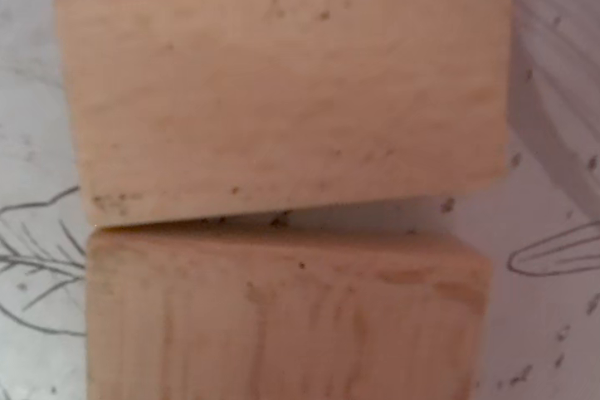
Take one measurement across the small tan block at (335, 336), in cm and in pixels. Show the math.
Physical span ≈ 5.9 cm
Edge pixels: (88, 326), (480, 343)
Span in pixels = √((480 - 88)² + (343 - 326)²) = 392 px
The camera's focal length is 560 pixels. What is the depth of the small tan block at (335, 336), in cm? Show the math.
Distance = focal length · physical span / span in pixels = 560 · 5.9 / 392 = 8.4 cm
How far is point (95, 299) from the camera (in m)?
0.082
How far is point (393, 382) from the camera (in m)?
0.086
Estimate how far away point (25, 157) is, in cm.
9.1
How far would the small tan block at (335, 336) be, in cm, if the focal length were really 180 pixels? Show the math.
Distance = focal length · physical span / span in pixels = 180 · 5.9 / 392 = 2.7 cm
